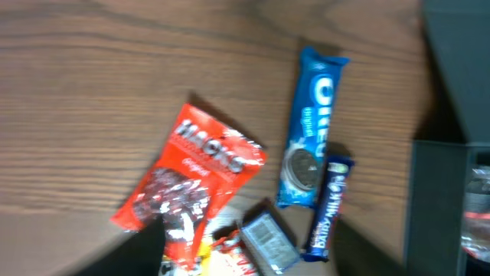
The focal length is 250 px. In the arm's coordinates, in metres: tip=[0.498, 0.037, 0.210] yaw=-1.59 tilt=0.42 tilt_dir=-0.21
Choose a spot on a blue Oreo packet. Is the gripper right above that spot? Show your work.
Blue Oreo packet: pixel (320, 70)
Where the gripper would land: (232, 159)
Gap right in the picture ≈ 0.095 m
Gap up in the picture ≈ 0.099 m
Picture right, in the arm's axes = (cos(yaw), sin(yaw)) = (cos(-1.59), sin(-1.59)) = (-0.019, -1.000)
Picture up, in the arm's axes = (-sin(yaw), cos(yaw)) = (1.000, -0.019)
Move = gap right · picture right + gap up · picture up = 0.095 · (-0.019, -1.000) + 0.099 · (1.000, -0.019) = (0.097, -0.097) m
Target = tip + move = (0.498, 0.037) + (0.097, -0.097) = (0.595, -0.060) m
Distance to move = √(0.097² + (-0.097)²) = 0.137 m
Lined up (within 0.02 m)? 0.137 ≥ 0.02, so no
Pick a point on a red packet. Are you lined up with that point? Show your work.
Red packet: pixel (211, 159)
Where the gripper would land: (232, 159)
Gap right in the picture ≈ -0.024 m
Gap up in the picture ≈ 0.000 m
Picture right, in the arm's axes = (cos(yaw), sin(yaw)) = (cos(-1.59), sin(-1.59)) = (-0.019, -1.000)
Picture up, in the arm's axes = (-sin(yaw), cos(yaw)) = (1.000, -0.019)
Move = gap right · picture right + gap up · picture up = -0.024 · (-0.019, -1.000) + 0.000 · (1.000, -0.019) = (0.000, 0.024) m
Target = tip + move = (0.498, 0.037) + (0.000, 0.024) = (0.498, 0.061) m
Distance to move = √(0.000² + 0.024²) = 0.024 m
Lined up (within 0.02 m)? 0.024 ≥ 0.02, so no
